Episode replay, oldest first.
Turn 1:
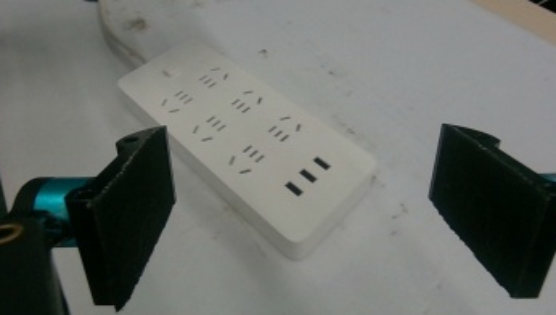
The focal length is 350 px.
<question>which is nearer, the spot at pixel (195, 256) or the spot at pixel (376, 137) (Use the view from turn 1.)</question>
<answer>the spot at pixel (195, 256)</answer>
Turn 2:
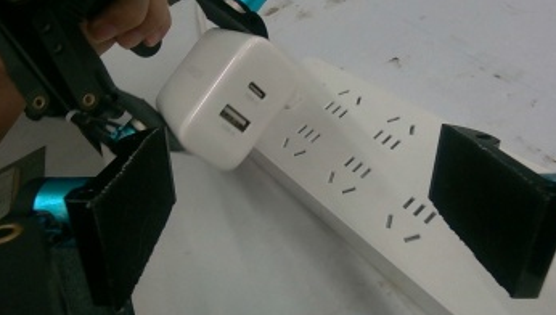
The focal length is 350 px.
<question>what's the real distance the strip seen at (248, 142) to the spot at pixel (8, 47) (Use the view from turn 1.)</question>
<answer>32.6cm</answer>
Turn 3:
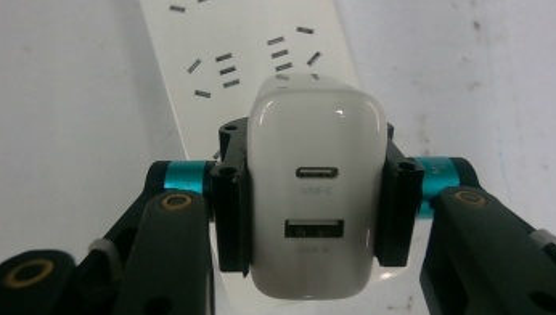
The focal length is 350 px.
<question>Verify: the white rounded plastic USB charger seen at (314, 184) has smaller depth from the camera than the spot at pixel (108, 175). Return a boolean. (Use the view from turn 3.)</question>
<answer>true</answer>
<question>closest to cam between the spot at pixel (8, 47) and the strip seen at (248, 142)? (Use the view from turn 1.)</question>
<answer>the strip seen at (248, 142)</answer>
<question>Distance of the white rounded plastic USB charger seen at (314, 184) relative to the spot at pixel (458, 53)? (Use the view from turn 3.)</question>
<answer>14.3cm</answer>
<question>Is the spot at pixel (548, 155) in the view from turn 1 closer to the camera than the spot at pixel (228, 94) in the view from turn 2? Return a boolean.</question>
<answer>false</answer>
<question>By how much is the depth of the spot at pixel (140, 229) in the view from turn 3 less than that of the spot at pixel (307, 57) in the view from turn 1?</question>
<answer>28.8cm</answer>
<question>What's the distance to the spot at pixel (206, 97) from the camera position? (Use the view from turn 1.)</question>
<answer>28.4cm</answer>
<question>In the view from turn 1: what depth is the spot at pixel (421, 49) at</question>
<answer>35.7cm</answer>
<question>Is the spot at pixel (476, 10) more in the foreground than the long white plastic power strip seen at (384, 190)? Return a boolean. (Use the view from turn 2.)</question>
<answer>false</answer>
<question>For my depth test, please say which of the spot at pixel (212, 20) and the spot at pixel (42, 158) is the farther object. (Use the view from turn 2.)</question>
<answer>the spot at pixel (42, 158)</answer>
